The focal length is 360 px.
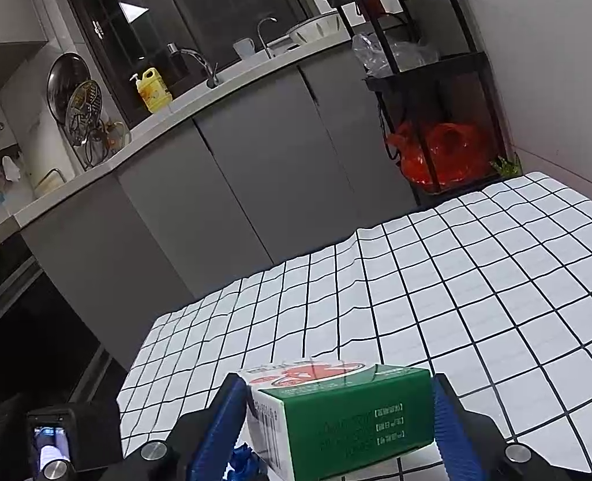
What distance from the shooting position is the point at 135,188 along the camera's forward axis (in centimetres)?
114.7

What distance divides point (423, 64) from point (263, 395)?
76.6 centimetres

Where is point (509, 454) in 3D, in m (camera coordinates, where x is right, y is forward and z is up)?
(0.049, 0.060, -0.048)

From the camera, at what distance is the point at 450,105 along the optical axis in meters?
0.891

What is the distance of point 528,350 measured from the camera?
0.700 ft

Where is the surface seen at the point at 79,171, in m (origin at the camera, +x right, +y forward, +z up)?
(-0.960, 1.348, 0.342)

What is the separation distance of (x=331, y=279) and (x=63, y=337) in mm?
674

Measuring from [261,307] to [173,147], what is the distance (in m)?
0.821

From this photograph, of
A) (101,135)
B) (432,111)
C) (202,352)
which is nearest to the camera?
(202,352)

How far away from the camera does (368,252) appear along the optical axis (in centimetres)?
44.5

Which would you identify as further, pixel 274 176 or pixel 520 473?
pixel 274 176

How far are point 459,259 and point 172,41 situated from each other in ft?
6.221

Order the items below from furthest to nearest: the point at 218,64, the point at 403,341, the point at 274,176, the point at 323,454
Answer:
the point at 218,64, the point at 274,176, the point at 403,341, the point at 323,454

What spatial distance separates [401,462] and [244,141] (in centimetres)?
101.8

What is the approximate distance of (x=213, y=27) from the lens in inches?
62.33

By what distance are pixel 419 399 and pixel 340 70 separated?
1028mm

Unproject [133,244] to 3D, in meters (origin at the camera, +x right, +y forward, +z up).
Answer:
(-0.542, 1.101, 0.005)

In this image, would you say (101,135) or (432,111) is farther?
(101,135)

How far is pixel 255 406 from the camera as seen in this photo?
4.11 inches

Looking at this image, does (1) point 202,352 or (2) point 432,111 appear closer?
(1) point 202,352

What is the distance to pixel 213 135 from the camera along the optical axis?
3.490 feet

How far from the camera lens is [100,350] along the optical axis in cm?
78.5

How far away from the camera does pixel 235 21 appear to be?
5.122 ft
